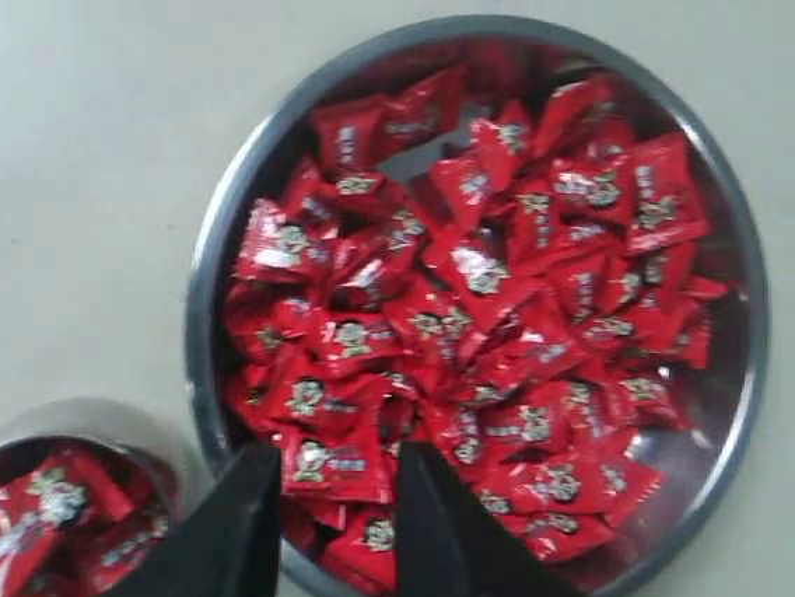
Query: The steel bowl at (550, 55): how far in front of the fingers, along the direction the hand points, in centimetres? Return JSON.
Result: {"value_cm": 18.8}
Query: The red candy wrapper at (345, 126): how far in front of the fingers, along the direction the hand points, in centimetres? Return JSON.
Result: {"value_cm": 16.6}
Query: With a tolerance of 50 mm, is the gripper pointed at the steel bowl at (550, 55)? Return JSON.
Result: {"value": false}
